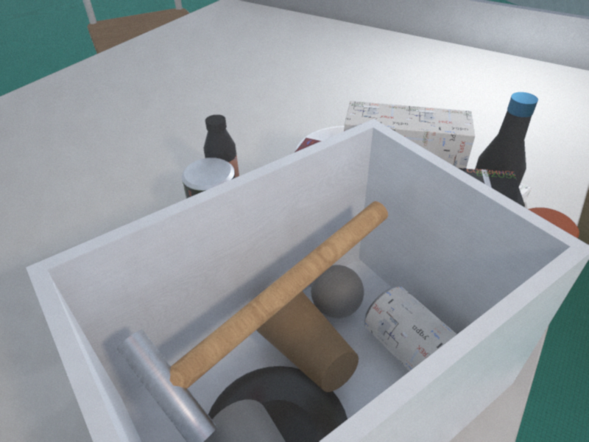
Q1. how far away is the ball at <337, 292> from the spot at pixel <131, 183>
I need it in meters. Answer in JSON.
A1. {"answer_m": 0.455}

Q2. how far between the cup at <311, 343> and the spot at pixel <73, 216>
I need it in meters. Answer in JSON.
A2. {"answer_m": 0.482}

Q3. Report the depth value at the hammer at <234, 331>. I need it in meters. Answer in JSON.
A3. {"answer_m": 0.428}

